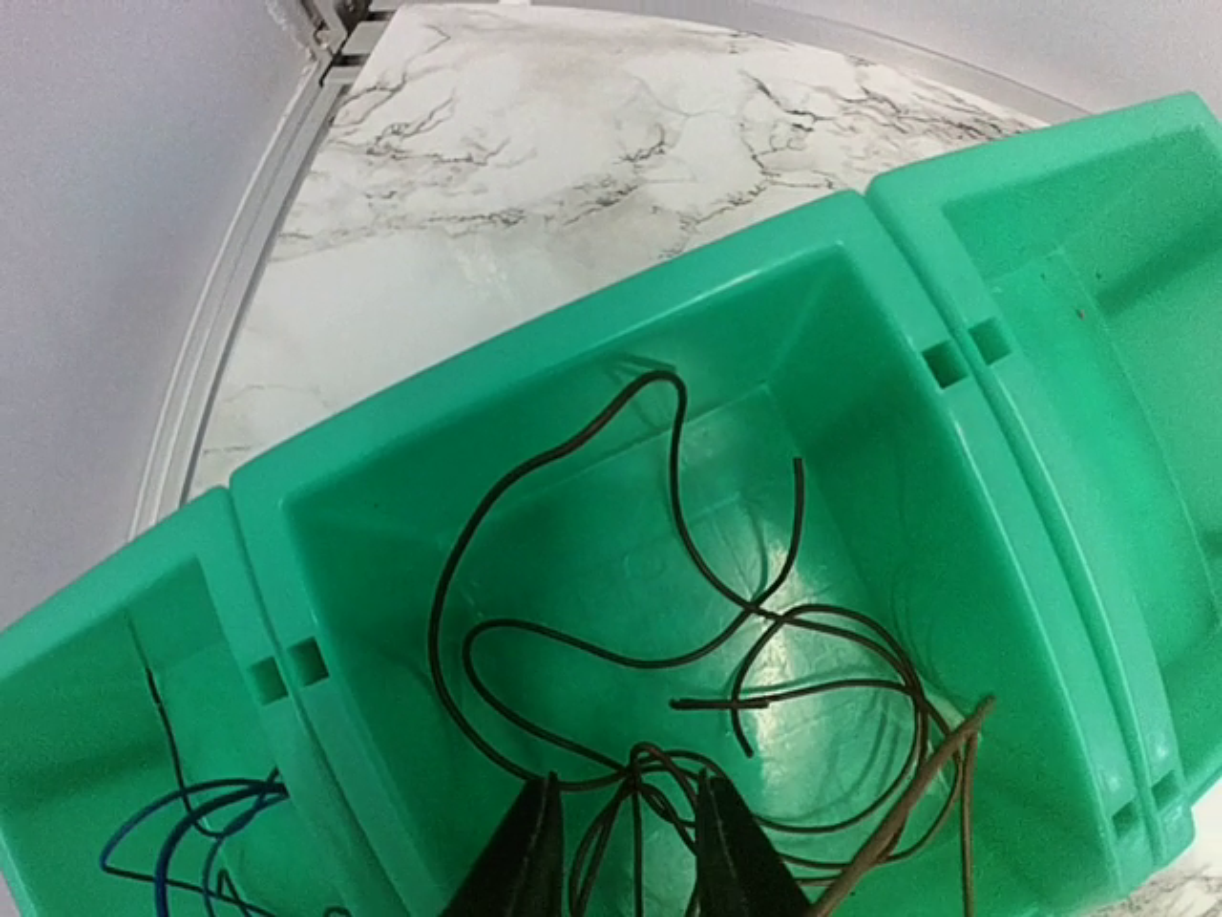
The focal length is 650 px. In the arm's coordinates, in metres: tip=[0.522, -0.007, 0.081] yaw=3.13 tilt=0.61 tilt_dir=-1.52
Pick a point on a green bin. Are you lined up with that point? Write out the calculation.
Green bin: pixel (808, 342)
Spot straight below the gripper: (640, 720)
Error right in the image ~ 0.039 m
Error up in the image ~ 0.085 m
Image right, in the arm's axes = (cos(yaw), sin(yaw)) = (cos(3.13), sin(3.13)) = (-1.000, 0.012)
Image up, in the arm's axes = (-sin(yaw), cos(yaw)) = (-0.012, -1.000)
Move = error right * image right + error up * image up = 0.039 * (-1.000, 0.012) + 0.085 * (-0.012, -1.000) = (-0.040, -0.085) m
Target = tip + move = (0.522, -0.007) + (-0.040, -0.085) = (0.482, -0.092) m
Distance to move = sqrt((-0.040)**2 + (-0.085)**2) = 0.094 m
Lined up (within 0.02 m)? 0.094 >= 0.02, so no
